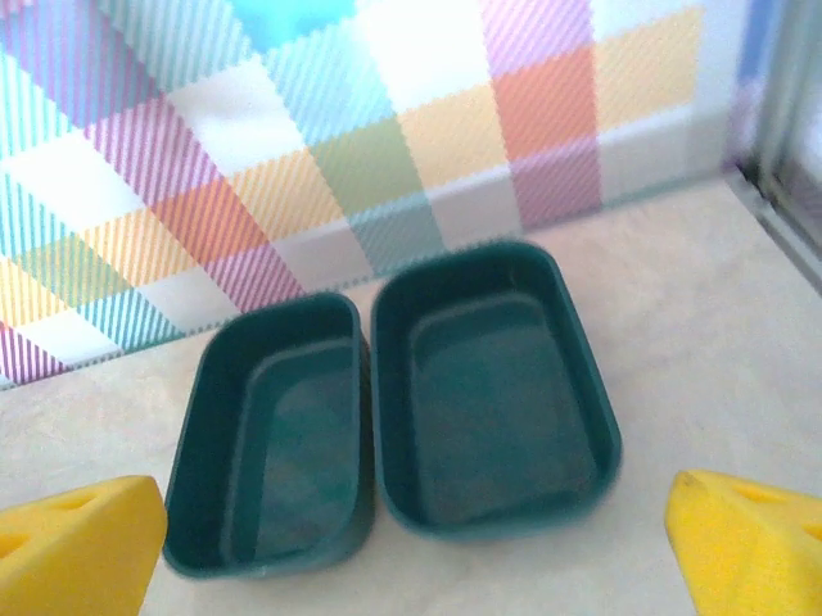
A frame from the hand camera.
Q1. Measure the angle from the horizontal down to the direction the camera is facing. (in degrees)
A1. 47°

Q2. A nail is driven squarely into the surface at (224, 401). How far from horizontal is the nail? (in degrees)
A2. 6°

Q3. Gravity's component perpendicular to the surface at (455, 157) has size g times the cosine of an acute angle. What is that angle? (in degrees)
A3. 89°

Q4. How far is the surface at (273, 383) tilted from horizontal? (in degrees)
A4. 2°

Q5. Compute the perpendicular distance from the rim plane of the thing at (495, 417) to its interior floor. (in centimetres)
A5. 6.6 centimetres

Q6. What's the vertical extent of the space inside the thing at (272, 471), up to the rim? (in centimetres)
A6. 6.4 centimetres

